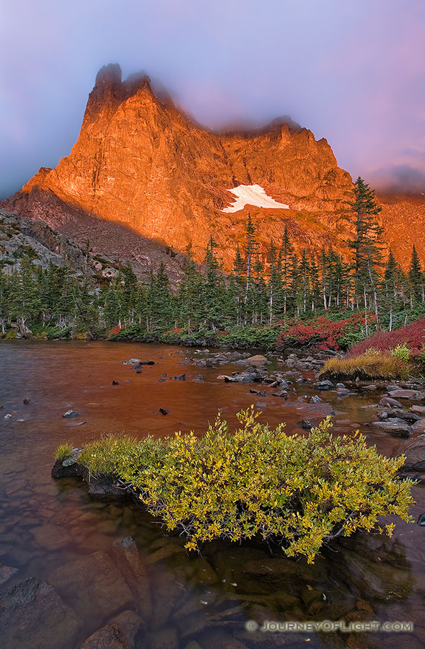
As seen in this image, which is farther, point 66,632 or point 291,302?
point 291,302

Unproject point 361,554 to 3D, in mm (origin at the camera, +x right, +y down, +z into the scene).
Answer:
(2390, 3677, 5023)

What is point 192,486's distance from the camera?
498cm

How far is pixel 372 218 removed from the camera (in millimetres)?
54156

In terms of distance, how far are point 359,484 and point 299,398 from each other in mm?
11434

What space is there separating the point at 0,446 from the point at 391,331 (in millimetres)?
27940

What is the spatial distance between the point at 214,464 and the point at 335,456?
6.90ft

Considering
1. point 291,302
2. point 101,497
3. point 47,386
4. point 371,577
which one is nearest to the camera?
point 371,577

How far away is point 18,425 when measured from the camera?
12039 millimetres

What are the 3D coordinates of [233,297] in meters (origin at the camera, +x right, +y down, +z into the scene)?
(4.92, -6.36, 73.81)

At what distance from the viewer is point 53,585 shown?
4559 mm

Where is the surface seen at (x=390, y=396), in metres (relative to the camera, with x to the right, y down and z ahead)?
(8.75, 3.57, 15.48)

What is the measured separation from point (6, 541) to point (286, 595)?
482 centimetres

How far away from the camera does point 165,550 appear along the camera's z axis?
5266 millimetres

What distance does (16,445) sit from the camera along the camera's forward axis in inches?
390

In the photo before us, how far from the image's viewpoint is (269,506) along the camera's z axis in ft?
16.3

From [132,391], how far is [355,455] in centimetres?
1478

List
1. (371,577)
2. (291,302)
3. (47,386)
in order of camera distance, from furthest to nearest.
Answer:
(291,302), (47,386), (371,577)

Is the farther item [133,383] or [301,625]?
[133,383]

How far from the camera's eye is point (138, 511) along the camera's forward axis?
639 cm

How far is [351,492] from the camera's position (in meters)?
4.53

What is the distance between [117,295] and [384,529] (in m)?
77.4

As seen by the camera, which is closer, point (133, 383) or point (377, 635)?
point (377, 635)
